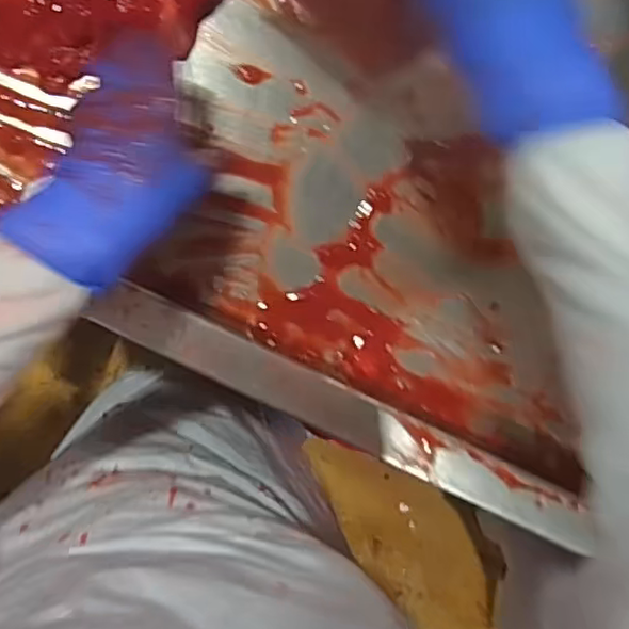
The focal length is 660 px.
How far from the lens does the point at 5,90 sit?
0.481 meters

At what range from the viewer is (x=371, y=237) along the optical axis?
0.538 meters

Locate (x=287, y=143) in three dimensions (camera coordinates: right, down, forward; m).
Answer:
(-0.022, -0.140, 0.521)

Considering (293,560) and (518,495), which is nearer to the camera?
(293,560)

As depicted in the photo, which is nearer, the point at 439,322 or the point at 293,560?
the point at 293,560

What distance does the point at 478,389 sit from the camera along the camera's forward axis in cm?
56.7

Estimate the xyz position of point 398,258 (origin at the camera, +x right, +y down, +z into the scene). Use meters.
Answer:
(0.067, -0.048, 0.543)

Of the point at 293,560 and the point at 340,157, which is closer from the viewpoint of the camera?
the point at 293,560

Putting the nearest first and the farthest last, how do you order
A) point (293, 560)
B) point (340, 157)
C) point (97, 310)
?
1. point (293, 560)
2. point (97, 310)
3. point (340, 157)

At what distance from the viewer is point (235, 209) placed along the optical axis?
1.673 feet

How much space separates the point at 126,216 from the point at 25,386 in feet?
3.306

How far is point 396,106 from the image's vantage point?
1.747ft

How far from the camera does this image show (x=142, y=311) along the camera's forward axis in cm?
48.4

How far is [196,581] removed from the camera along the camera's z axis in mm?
267

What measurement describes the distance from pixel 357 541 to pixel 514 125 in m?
1.188

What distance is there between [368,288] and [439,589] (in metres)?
1.087

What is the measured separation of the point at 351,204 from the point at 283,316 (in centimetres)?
10.6

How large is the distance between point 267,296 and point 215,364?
68 mm

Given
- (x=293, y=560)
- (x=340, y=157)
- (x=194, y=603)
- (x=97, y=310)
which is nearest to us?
(x=194, y=603)

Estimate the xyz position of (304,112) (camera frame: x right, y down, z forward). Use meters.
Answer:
(-0.008, -0.165, 0.521)

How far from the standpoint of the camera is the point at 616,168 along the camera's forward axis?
0.306m

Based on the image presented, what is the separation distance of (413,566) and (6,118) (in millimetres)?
1220

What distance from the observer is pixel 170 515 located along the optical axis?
0.411 m
